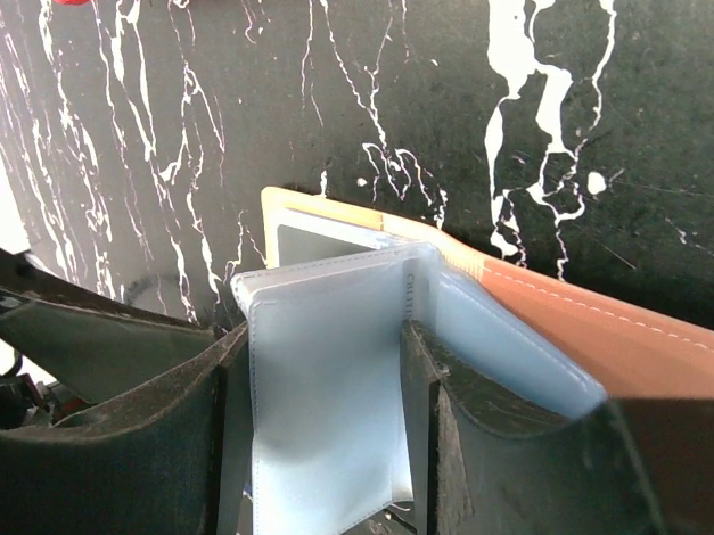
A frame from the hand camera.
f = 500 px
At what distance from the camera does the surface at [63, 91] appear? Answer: 325 mm.
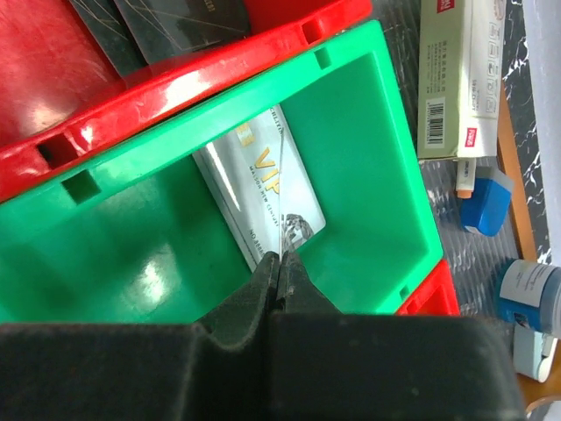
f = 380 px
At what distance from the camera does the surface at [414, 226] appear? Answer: 182 mm.
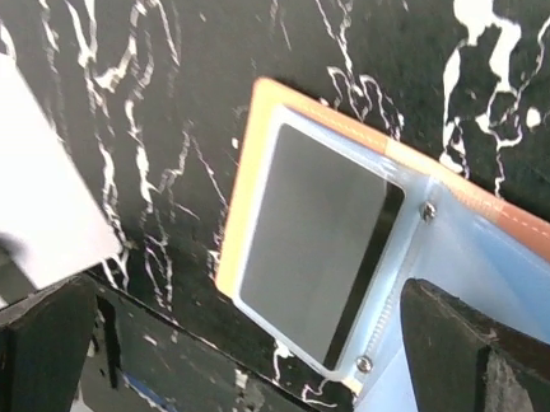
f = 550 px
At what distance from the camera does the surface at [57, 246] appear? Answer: 197 mm.
